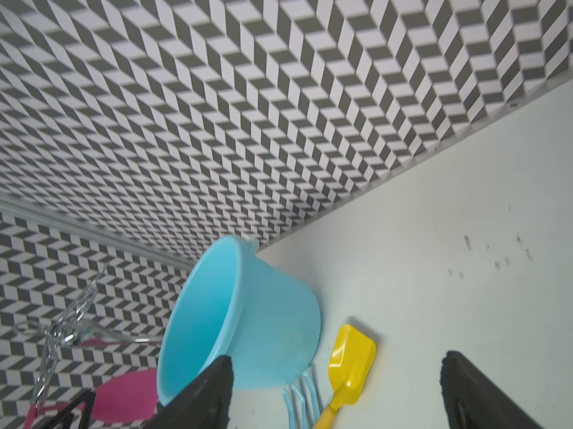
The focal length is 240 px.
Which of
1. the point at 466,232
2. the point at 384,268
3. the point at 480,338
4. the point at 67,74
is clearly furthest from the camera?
the point at 67,74

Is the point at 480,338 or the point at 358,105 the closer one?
the point at 480,338

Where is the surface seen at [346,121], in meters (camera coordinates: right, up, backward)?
(0.099, 0.138, -0.379)

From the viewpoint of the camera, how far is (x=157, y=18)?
31.8cm

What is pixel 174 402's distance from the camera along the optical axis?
6.9cm

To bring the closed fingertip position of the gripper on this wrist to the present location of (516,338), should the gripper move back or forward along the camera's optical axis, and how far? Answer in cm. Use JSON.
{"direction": "forward", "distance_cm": 11.2}

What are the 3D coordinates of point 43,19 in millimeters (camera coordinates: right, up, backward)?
(-283, 214, -340)

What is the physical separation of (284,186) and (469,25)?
0.368 metres

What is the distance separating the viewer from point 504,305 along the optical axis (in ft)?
0.725

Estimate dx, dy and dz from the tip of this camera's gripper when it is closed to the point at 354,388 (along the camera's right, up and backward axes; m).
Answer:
(0.071, -0.157, -0.204)

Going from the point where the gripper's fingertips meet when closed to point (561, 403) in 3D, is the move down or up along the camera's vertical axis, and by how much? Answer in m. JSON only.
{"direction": "down", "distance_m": 0.095}

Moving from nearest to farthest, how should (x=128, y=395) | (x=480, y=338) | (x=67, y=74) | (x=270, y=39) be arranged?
1. (x=480, y=338)
2. (x=270, y=39)
3. (x=67, y=74)
4. (x=128, y=395)

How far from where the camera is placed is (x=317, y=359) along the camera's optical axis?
0.373 meters

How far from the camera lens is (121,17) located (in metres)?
0.323

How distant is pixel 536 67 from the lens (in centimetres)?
27.2

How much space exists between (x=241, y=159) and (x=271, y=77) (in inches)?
6.54

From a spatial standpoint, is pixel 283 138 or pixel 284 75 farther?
pixel 283 138

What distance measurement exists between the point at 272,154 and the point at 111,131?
0.275 m

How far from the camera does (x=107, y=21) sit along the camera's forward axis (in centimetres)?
32.9

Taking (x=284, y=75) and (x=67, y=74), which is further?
(x=67, y=74)

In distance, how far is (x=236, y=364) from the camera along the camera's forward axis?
0.294 m

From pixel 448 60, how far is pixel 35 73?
0.563 m

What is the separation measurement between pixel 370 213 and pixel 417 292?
157mm

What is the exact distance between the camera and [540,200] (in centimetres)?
23.3

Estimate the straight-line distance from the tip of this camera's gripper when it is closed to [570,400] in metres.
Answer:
0.246

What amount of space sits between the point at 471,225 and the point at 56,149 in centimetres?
71.4

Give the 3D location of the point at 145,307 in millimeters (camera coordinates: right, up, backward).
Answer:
(-409, -262, -771)
